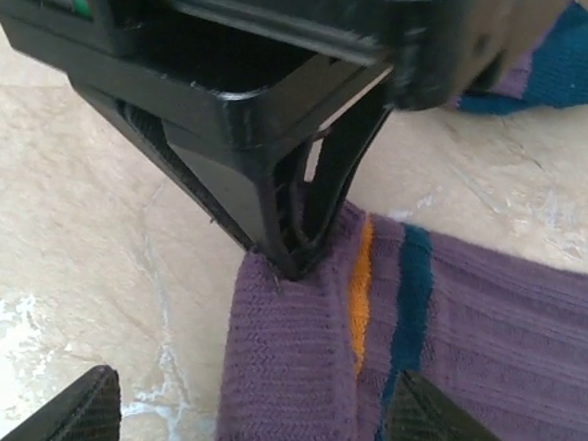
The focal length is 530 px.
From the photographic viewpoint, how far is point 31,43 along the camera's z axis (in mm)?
97

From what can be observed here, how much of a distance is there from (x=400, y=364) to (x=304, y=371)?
0.037 metres

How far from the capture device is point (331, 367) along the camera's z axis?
13.5cm

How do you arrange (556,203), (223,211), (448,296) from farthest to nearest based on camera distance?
(556,203)
(448,296)
(223,211)

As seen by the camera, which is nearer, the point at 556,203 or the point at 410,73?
the point at 410,73

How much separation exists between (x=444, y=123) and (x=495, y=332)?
3.18 inches

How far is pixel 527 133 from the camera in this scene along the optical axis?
0.683 feet

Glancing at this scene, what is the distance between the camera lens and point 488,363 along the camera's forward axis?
6.36 inches

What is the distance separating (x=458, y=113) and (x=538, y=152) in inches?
1.30

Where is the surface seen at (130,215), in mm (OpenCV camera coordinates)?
(-53, -2, 167)

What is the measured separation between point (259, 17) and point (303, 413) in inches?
3.82

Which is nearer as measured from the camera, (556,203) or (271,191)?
(271,191)

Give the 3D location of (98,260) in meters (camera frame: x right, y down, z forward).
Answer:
(-0.061, 0.013, 0.159)

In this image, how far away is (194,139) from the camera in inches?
3.35

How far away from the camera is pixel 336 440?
5.01 inches

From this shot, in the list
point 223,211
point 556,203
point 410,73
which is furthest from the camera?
point 556,203

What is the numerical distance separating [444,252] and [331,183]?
5.6cm

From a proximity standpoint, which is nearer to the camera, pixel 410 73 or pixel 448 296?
pixel 410 73

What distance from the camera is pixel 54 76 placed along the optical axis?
0.183 m

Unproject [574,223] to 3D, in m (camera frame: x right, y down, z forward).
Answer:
(0.100, 0.001, 0.195)

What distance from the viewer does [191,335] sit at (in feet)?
0.511

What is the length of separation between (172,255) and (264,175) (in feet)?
0.292

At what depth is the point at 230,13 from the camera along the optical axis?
0.064m
